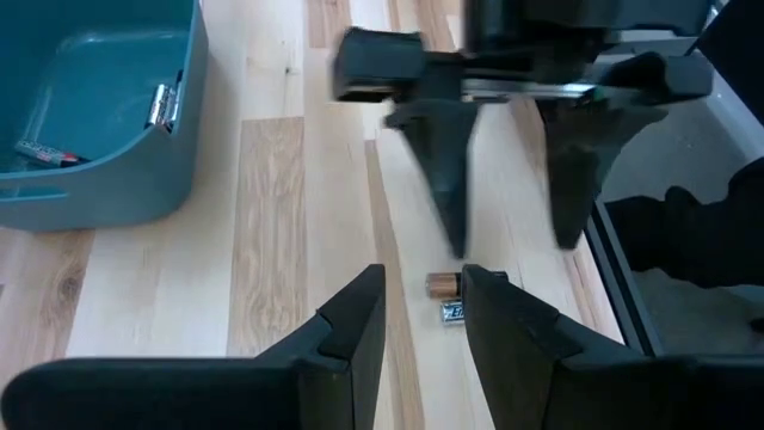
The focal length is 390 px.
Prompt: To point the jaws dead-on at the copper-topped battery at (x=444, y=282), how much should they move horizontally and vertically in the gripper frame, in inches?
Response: right by 1.0 inches and down by 2.4 inches

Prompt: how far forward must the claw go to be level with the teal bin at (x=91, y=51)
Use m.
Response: 0.239 metres

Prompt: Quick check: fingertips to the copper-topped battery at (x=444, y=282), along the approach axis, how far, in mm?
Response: 110 millimetres

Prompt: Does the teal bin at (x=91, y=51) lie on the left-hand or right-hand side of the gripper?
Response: left

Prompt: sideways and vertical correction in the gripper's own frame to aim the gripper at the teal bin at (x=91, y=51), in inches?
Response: left by 9.8 inches and up by 3.0 inches

